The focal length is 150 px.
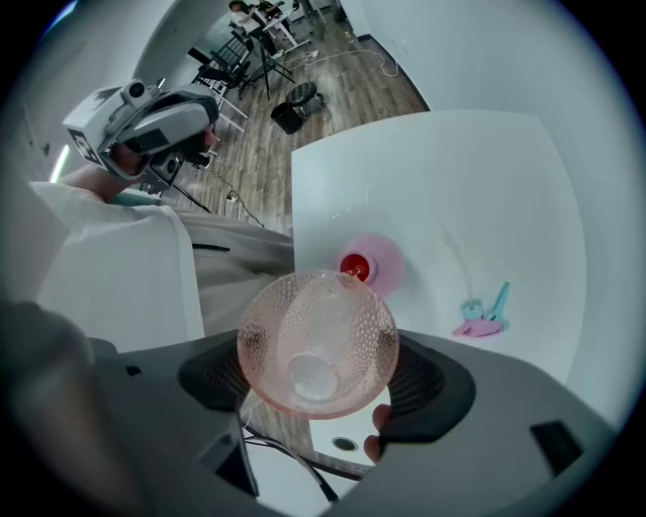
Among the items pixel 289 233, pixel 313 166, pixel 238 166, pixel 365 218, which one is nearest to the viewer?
pixel 365 218

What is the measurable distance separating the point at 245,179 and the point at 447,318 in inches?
84.58

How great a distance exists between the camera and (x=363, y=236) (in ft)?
0.860

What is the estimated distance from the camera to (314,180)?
0.311 metres

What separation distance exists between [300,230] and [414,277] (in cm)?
23.4

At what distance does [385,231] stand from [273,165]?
1665mm

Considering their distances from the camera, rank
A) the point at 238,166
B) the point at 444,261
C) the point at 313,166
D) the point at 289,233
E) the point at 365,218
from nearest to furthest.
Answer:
the point at 444,261, the point at 365,218, the point at 313,166, the point at 289,233, the point at 238,166

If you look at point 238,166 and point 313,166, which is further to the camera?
point 238,166

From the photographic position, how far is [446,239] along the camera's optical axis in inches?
8.01

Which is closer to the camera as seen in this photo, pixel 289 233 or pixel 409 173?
pixel 409 173

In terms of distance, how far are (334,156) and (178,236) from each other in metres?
0.319

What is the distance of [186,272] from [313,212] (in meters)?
0.244

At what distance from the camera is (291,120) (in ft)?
4.003

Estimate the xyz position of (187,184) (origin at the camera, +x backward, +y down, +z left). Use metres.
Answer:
(-2.701, -1.745, 3.191)

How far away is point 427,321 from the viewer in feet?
0.689

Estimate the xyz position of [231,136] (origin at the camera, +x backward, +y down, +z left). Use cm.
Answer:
(-196.4, -209.0, 156.2)

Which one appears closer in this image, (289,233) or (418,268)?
(418,268)

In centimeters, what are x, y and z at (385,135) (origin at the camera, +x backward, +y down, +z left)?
(-24.6, -24.6, -12.6)

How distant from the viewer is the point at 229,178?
1820 millimetres

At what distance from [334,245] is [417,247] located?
144mm

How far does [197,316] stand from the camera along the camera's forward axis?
141 mm

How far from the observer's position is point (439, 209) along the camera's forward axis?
0.209m

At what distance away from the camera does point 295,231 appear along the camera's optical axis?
0.324 meters
